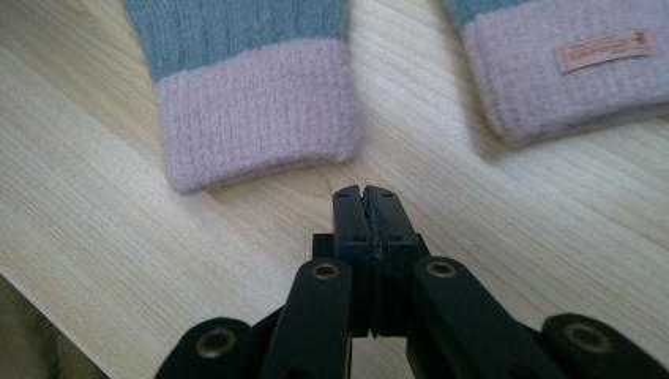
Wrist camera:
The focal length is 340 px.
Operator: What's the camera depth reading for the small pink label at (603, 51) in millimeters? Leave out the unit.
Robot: 120
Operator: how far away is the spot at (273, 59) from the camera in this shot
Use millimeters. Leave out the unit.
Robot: 138
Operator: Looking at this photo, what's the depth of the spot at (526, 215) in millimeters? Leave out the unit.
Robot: 135
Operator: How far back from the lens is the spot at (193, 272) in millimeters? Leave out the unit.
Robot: 146
